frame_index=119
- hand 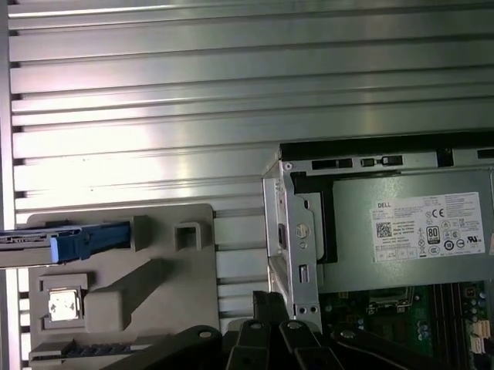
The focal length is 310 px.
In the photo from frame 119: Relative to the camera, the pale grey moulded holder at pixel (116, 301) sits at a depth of 21.6 cm.
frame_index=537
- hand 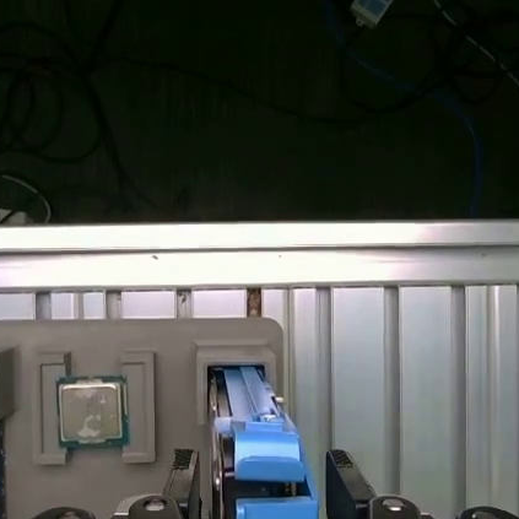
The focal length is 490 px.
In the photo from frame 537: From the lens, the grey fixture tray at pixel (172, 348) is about 26.9 cm away.
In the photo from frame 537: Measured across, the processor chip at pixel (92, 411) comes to 3.5 cm.
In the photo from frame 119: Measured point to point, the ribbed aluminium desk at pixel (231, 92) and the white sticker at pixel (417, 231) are 25.8 cm apart.
